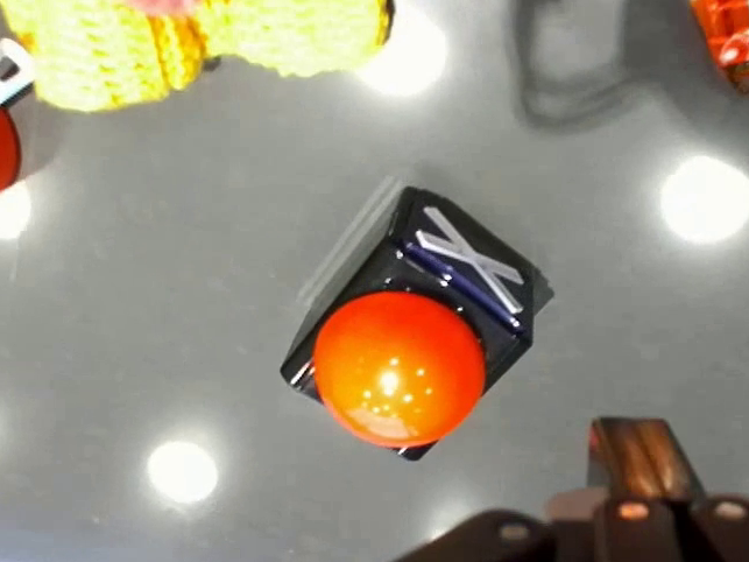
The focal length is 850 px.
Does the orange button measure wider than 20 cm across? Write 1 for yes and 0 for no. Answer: 0
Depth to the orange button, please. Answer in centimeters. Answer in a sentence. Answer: The picture puts the orange button at a depth of 41.4 cm.
